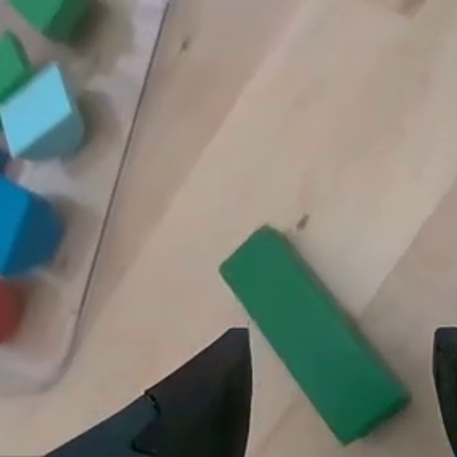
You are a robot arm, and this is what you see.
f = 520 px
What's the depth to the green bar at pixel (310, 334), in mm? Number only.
170
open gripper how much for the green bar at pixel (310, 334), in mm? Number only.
27
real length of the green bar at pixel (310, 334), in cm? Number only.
7.6
